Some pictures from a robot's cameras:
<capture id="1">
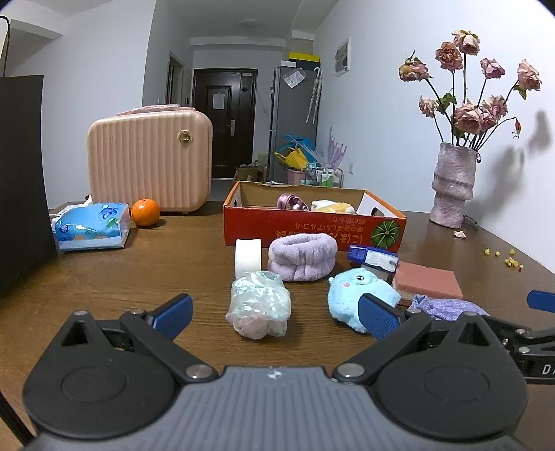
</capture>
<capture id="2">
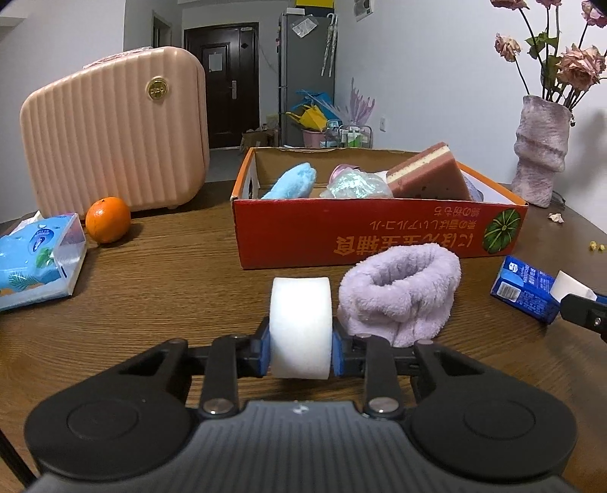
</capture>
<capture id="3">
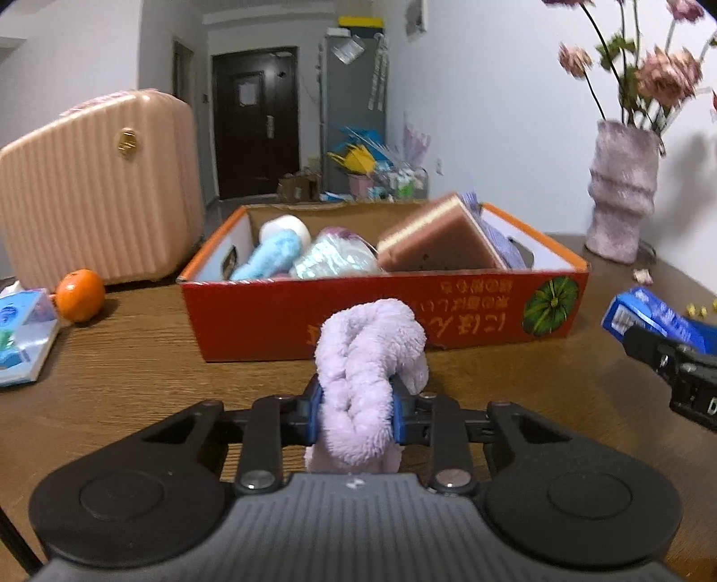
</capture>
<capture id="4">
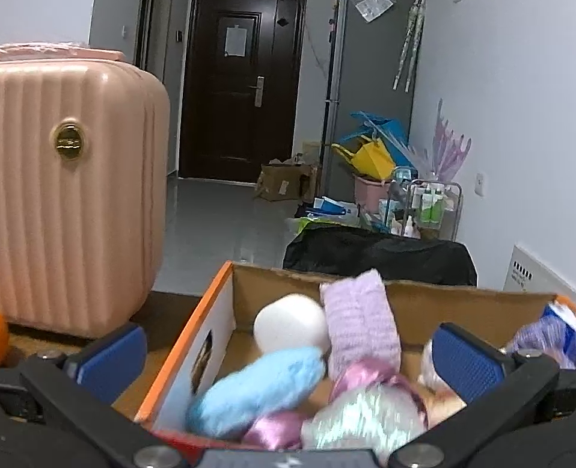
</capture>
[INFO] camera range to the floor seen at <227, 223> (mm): 3307
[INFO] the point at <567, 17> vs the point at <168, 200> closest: point at <567, 17>
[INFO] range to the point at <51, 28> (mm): 2163
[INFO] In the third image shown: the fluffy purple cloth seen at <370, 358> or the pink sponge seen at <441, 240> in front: fluffy purple cloth
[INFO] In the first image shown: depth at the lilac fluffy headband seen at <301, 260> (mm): 337
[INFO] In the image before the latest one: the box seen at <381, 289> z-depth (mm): 218
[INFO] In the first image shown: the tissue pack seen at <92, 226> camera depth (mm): 359
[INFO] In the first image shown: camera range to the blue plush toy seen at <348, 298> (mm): 263
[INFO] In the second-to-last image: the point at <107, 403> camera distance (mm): 191
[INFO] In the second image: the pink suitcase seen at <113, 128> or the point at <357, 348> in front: point at <357, 348>
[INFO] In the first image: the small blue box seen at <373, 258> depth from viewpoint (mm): 329
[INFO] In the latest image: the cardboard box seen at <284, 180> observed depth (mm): 4096
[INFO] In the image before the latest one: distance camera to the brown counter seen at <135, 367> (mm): 229
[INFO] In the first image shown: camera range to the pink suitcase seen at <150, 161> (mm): 504
